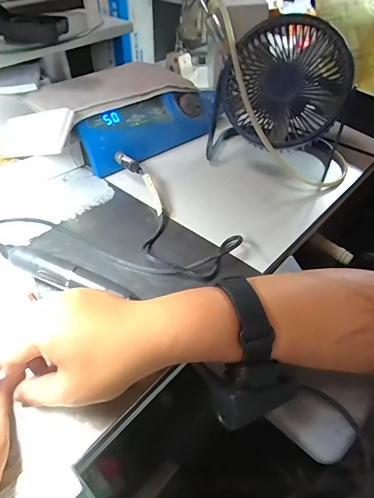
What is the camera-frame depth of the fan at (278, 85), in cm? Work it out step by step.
Edges: (216, 86), (352, 86)
Real size parallel to the image plane ~ 18.7 cm
Size in pixels = 352 - 216 = 136 px
Focal length ~ 350 px
Depth = focal length * real size / size in pixels = 350 * 18.7 / 136 = 48.1 cm
